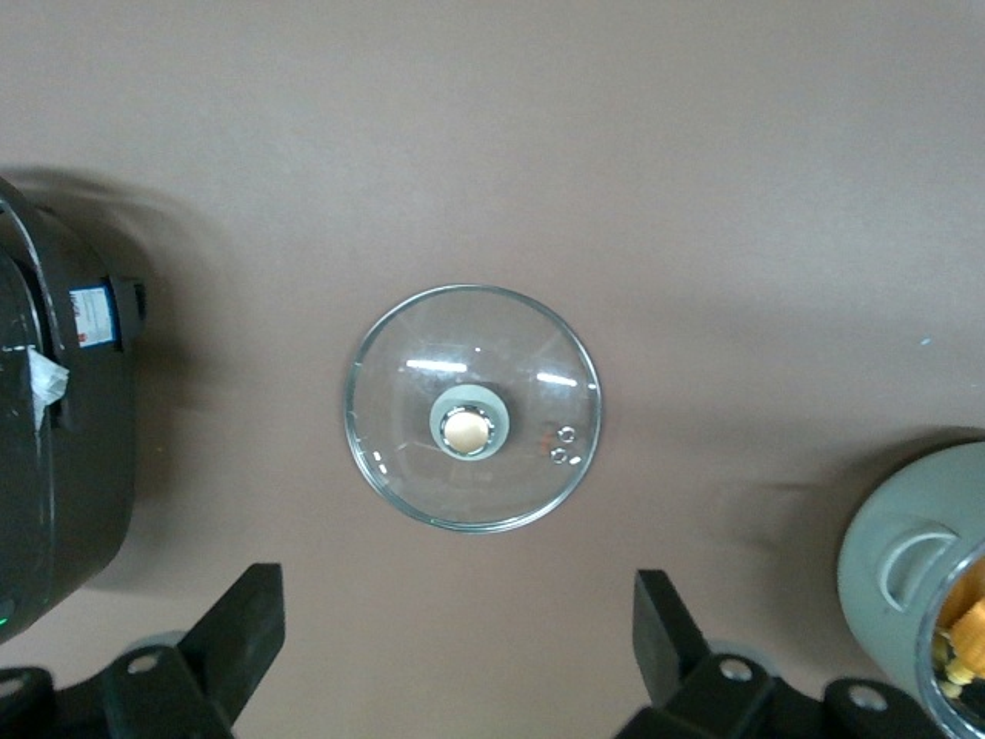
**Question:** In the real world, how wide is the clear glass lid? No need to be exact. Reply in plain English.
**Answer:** 242 mm or so.

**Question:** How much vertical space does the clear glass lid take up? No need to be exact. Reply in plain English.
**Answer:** It's 62 mm tall.

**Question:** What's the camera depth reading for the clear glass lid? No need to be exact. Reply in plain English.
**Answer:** Maybe 506 mm.

